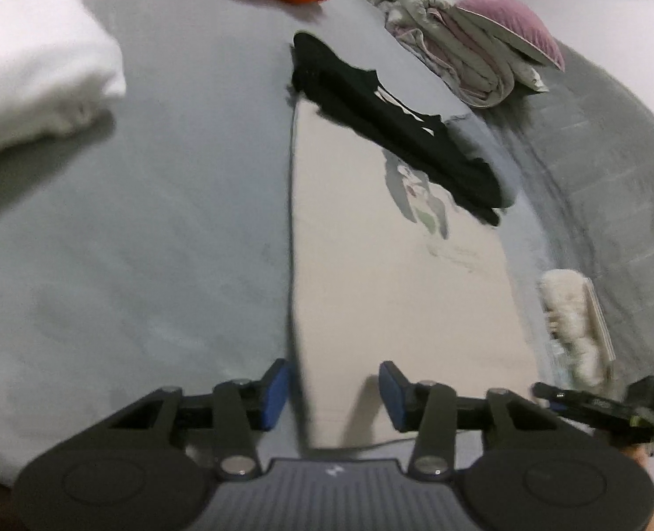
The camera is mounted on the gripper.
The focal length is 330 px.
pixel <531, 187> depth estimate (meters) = 0.85
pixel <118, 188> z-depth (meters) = 0.13
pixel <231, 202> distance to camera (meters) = 0.17
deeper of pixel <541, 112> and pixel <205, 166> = pixel <541, 112>
